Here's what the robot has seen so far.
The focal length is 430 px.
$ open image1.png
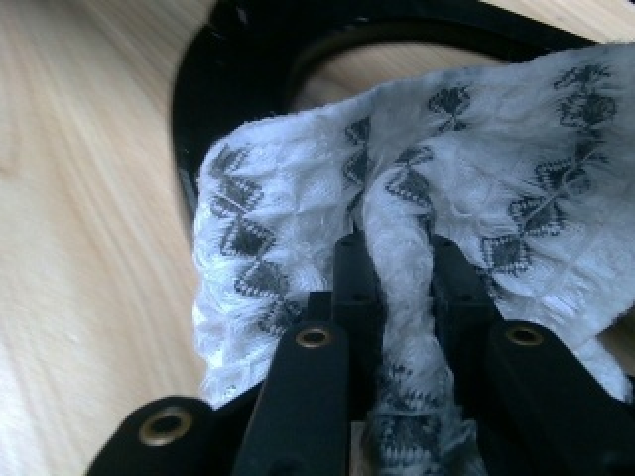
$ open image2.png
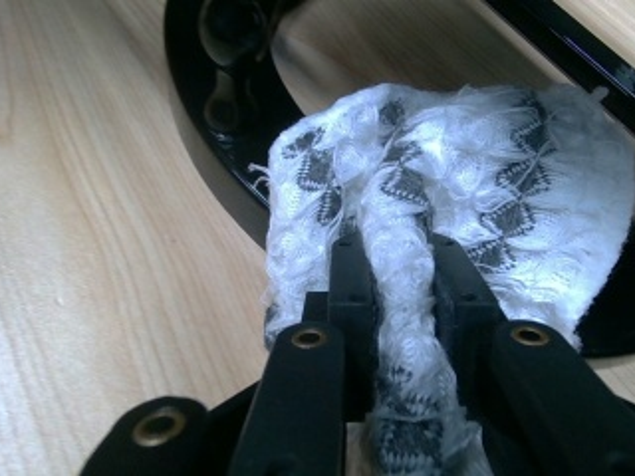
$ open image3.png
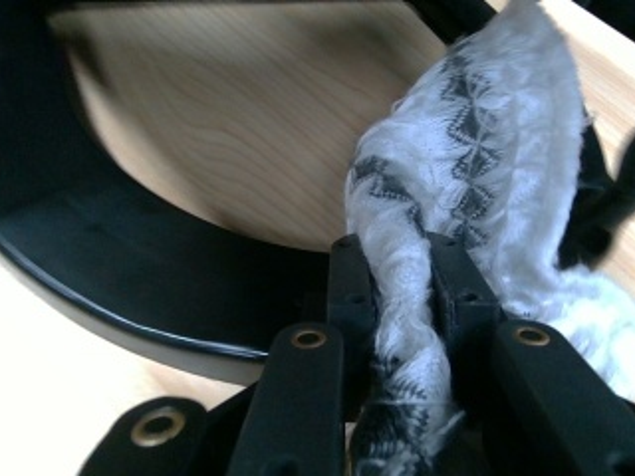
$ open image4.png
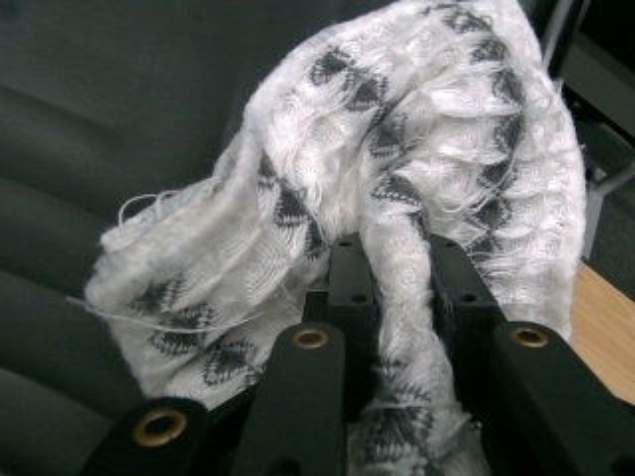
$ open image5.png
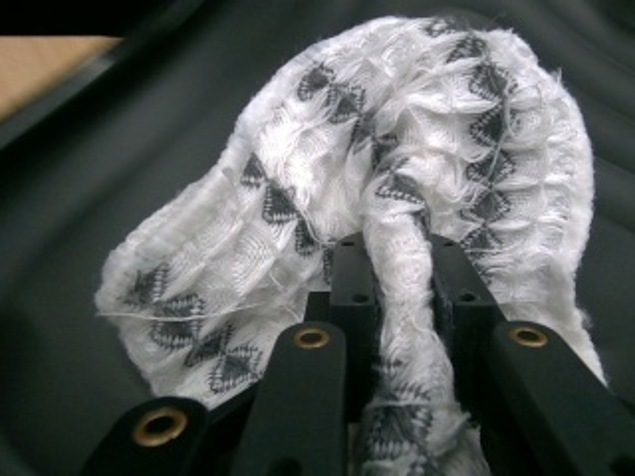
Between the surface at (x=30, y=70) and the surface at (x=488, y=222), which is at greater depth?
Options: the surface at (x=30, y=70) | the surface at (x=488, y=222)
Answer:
the surface at (x=30, y=70)
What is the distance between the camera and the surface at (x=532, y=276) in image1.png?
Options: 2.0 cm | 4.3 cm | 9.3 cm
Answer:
9.3 cm
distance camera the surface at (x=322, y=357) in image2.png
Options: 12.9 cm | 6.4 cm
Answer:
6.4 cm
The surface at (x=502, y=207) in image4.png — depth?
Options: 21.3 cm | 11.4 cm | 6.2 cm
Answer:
11.4 cm
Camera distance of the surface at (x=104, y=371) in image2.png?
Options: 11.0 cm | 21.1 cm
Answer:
11.0 cm
